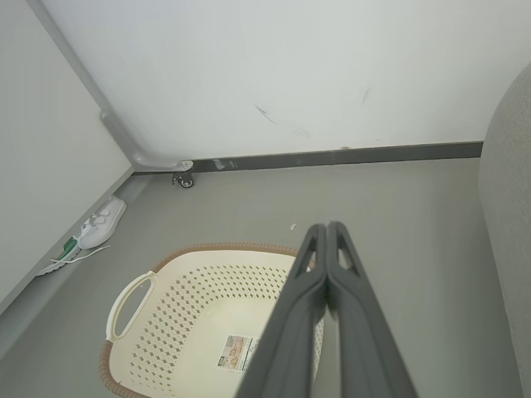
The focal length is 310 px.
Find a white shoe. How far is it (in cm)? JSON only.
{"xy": [97, 229], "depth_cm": 79.5}
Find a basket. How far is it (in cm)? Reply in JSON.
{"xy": [174, 361], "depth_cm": 50.6}
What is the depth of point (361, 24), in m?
0.565
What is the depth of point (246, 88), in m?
0.707
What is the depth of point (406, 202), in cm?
67.4
